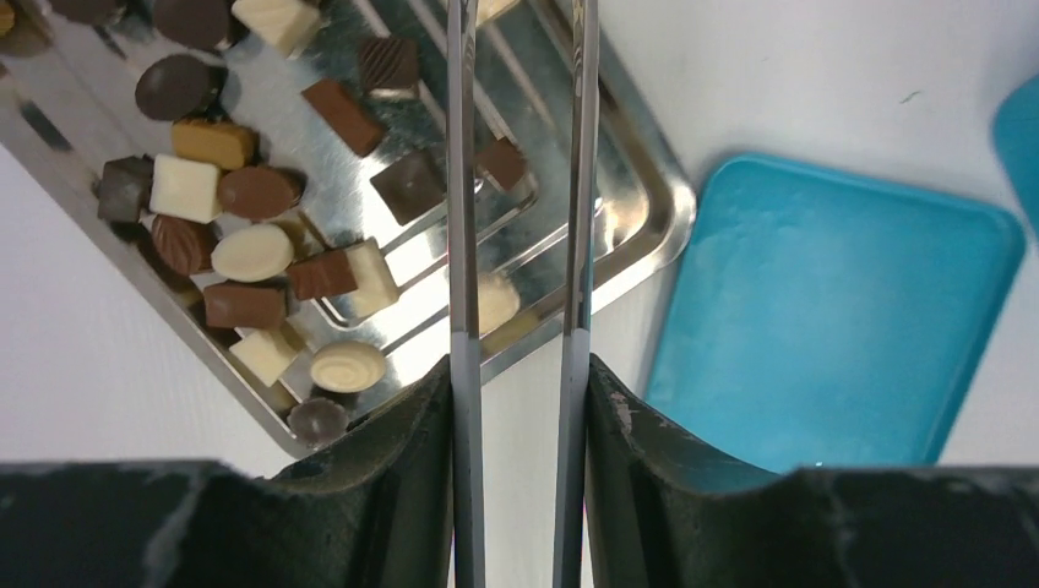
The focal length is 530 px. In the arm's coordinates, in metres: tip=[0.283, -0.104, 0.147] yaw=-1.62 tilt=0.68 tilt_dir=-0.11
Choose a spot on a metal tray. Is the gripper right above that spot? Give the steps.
Metal tray: at (74, 123)
Going straight down, the gripper lands at: (512, 278)
Offset right in the picture: about -0.208 m
Offset up in the picture: about 0.081 m
Picture right, in the arm's axes = (cos(yaw), sin(yaw)) = (cos(-1.62), sin(-1.62)) = (-0.049, -0.999)
Picture up, in the arm's axes = (-sin(yaw), cos(yaw)) = (0.999, -0.049)
Move = offset right * picture right + offset up * picture up = -0.208 * (-0.049, -0.999) + 0.081 * (0.999, -0.049) = (0.091, 0.204) m
New position = tip + move = (0.283, -0.104) + (0.091, 0.204) = (0.374, 0.100) m
Distance to move = sqrt(0.091^2 + 0.204^2) = 0.223 m
Lined up (within 0.02 m)? 0.223 >= 0.02, so no
